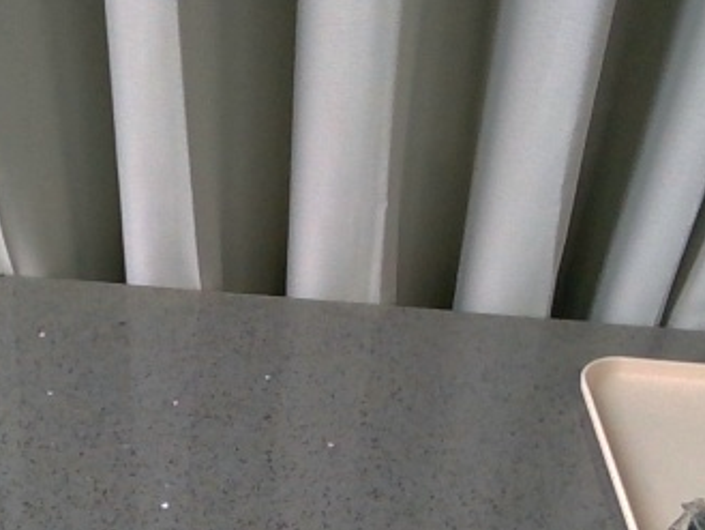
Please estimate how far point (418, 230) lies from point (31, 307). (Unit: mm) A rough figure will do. 302 millimeters.
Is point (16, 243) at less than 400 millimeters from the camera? No.
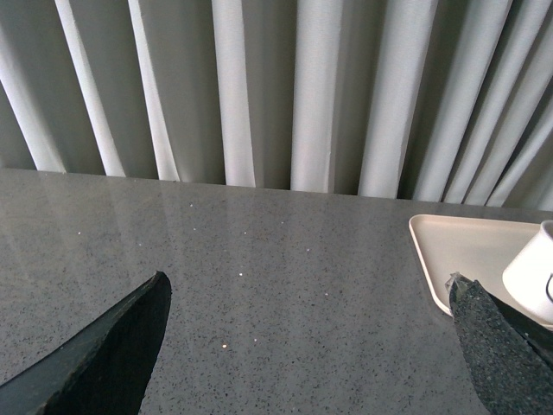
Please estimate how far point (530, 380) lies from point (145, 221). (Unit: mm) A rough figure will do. 566 millimeters.
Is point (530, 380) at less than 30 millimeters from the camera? No.
